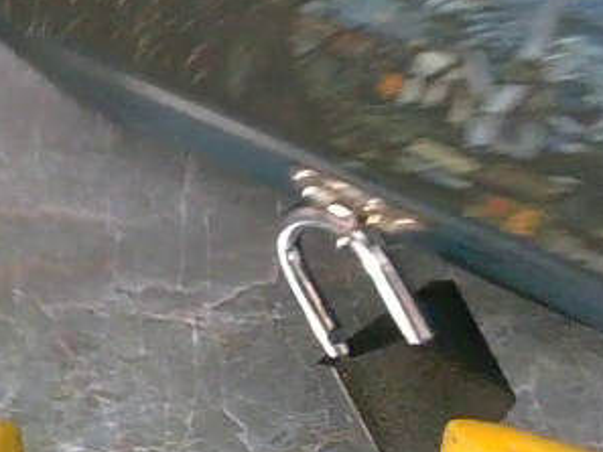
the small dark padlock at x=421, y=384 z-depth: 6 in
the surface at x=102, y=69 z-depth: 4 in
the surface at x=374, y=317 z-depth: 7 in
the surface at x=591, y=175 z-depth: 4 in
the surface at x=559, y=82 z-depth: 4 in
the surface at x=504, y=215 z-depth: 4 in
